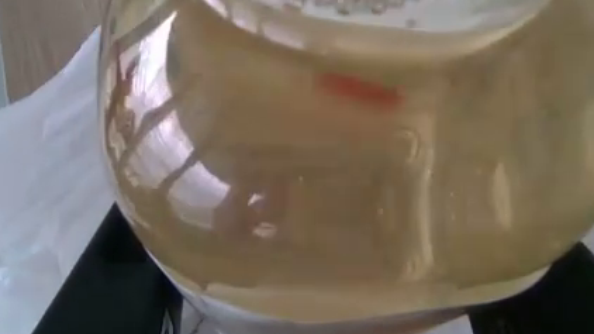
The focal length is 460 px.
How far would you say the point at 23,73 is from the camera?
28.0cm

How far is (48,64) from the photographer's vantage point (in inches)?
11.08

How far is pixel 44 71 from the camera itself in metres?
0.279

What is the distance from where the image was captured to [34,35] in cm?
29.3
